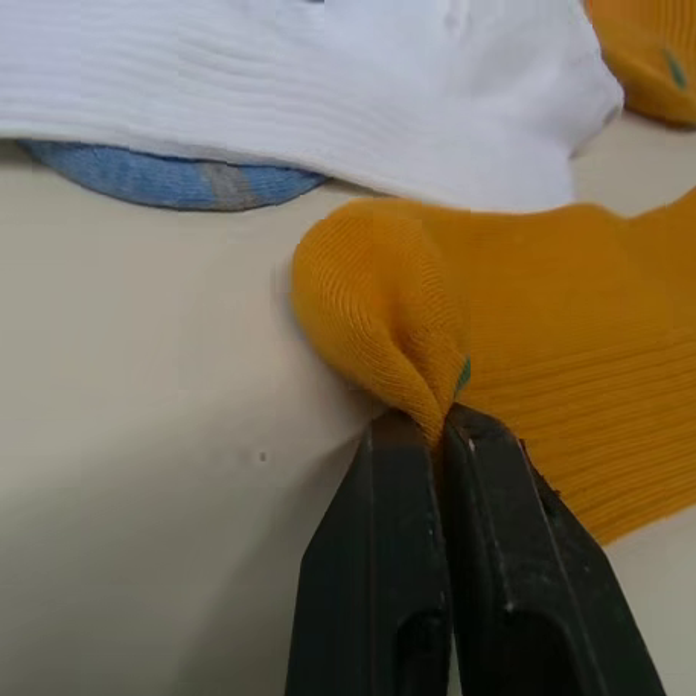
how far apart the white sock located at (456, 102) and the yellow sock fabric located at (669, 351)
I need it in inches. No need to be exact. That's roughly 4 inches.
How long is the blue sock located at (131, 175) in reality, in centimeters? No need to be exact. It's about 5 centimeters long.
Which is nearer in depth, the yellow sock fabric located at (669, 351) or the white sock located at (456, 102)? It looks like the yellow sock fabric is nearer.
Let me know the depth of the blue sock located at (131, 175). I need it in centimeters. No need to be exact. Around 11 centimeters.
